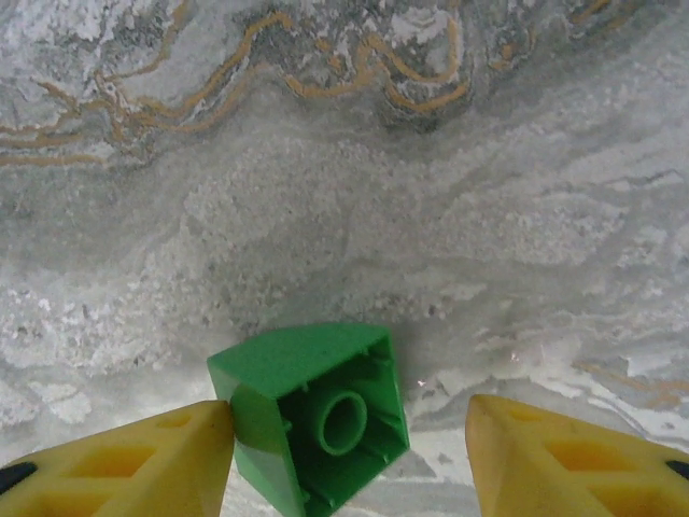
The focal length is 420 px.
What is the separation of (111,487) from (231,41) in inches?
3.33

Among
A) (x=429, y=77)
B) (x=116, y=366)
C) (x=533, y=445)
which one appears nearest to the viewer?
(x=533, y=445)

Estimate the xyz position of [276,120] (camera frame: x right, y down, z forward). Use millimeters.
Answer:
(-15, -31, 92)

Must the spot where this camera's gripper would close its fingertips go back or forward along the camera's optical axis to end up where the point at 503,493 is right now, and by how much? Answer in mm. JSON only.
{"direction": "back", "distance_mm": 19}

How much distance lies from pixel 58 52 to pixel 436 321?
0.105 meters

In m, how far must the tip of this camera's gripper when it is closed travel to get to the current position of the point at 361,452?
0.009

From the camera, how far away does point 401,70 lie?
89mm

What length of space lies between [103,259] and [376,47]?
0.264 ft

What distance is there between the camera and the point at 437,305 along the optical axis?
0.101m

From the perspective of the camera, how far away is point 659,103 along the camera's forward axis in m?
0.088

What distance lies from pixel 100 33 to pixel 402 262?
83 millimetres

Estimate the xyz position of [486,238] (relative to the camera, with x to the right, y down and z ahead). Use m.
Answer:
(0.032, -0.005, 0.097)

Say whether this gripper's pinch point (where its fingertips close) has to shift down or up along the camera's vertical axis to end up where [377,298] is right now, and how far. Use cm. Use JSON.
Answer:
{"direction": "up", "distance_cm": 2.6}

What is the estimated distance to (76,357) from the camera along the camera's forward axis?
0.109 meters

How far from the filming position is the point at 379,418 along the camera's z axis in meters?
0.098

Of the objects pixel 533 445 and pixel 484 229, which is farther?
pixel 484 229

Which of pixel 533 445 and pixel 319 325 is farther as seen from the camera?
pixel 319 325

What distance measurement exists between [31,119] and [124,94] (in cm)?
2.3

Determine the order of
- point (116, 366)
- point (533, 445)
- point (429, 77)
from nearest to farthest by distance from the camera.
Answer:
point (533, 445), point (429, 77), point (116, 366)

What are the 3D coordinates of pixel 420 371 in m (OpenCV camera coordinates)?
(0.019, 0.028, 0.106)

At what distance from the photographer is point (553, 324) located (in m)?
0.101

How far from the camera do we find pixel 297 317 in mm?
104

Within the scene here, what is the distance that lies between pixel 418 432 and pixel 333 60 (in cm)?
9.3

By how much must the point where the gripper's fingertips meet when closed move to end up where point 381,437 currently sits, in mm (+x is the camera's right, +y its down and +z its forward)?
(7, 6, 5)

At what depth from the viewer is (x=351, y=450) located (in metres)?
0.095

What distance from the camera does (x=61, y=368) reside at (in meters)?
0.110

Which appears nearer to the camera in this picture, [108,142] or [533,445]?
[533,445]
